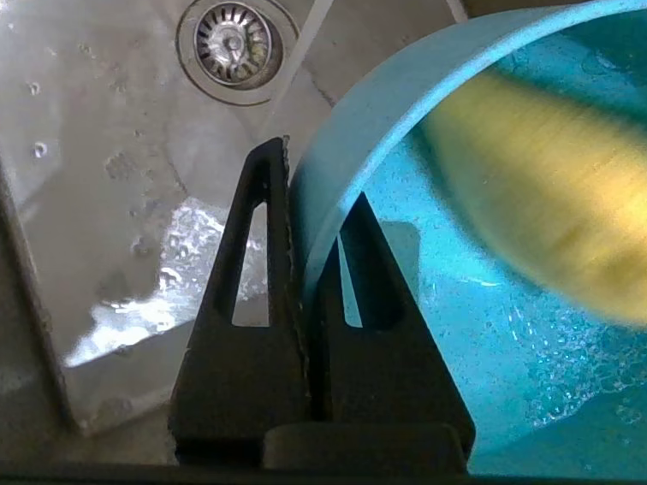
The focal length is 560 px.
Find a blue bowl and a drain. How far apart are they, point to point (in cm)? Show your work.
Blue bowl: at (625, 64), depth ≈ 12.4 cm
Drain: at (237, 30), depth ≈ 51.2 cm
Gap in the image plane ≈ 14.3 cm
Depth gap = 51.2 − 12.4 = 38.8 cm
Total distance = √(gap in the image plane² + depth gap²) = √(14.3² + 38.8²) = 41.4 cm
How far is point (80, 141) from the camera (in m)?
0.458
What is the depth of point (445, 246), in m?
0.158
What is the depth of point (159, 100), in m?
0.480
